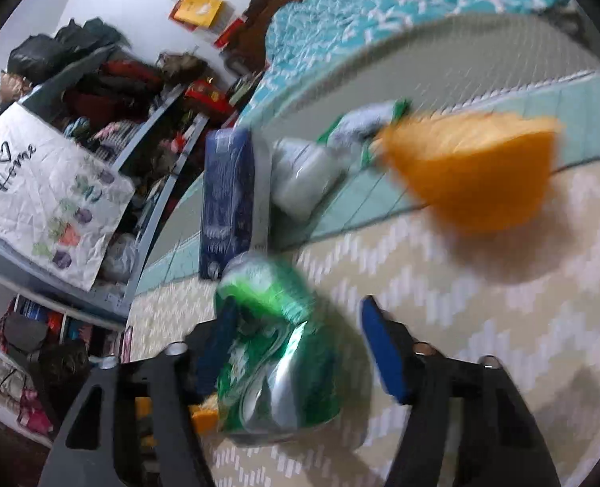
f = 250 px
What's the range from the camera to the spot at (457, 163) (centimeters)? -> approximately 6.6 cm
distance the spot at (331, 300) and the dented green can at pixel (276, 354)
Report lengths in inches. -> approximately 2.3 in
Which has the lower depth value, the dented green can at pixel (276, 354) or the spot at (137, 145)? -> the dented green can at pixel (276, 354)
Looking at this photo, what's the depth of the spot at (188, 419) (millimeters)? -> approximately 46 mm
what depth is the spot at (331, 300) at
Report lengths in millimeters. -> approximately 142 mm
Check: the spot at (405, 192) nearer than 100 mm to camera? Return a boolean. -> false
